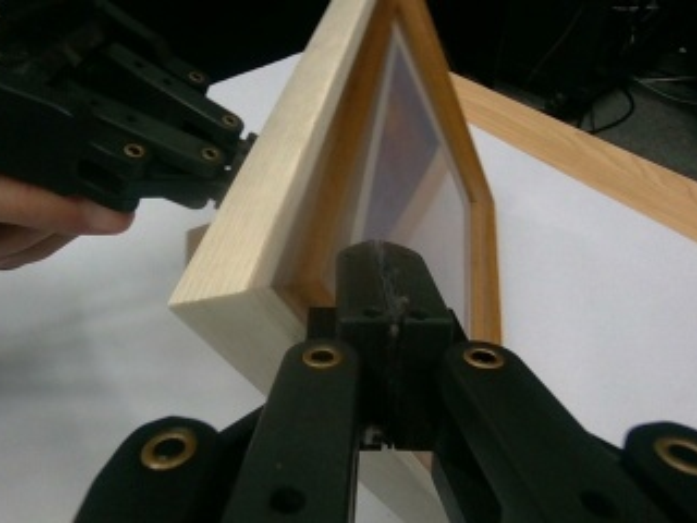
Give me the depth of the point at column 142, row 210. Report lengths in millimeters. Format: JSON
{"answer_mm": 385}

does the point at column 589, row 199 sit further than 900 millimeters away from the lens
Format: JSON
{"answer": false}

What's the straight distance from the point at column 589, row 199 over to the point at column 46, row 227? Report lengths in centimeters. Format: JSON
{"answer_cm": 37.0}

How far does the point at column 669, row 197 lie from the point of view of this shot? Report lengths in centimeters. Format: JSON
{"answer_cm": 40.6}

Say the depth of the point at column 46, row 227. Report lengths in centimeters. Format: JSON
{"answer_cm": 13.9}

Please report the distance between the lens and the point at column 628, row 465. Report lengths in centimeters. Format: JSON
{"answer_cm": 5.5}

